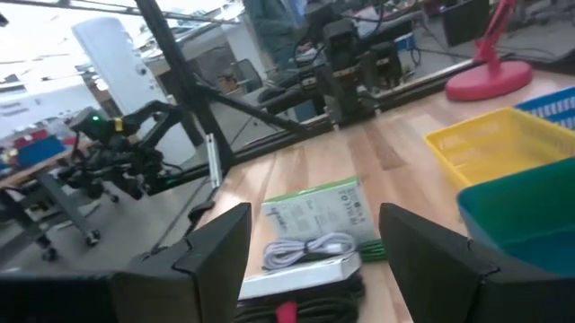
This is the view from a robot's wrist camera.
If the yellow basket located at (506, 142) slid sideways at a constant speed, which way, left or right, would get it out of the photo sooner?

right

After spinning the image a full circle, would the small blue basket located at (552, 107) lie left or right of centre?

right

